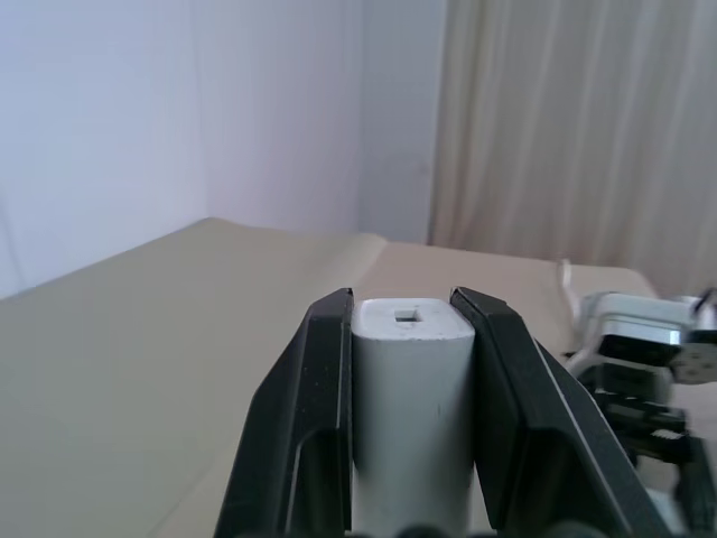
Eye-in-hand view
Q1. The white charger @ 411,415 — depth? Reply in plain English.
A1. The white charger @ 411,415 lies at roughly 7.4 cm from the camera.

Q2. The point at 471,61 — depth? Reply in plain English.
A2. The point at 471,61 lies at roughly 120.5 cm from the camera.

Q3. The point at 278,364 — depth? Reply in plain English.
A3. The point at 278,364 lies at roughly 7.1 cm from the camera.

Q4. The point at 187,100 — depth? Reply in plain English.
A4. The point at 187,100 lies at roughly 79.0 cm from the camera.

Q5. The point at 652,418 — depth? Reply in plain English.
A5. The point at 652,418 lies at roughly 26.6 cm from the camera.

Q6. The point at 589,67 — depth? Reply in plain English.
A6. The point at 589,67 lies at roughly 110.4 cm from the camera.

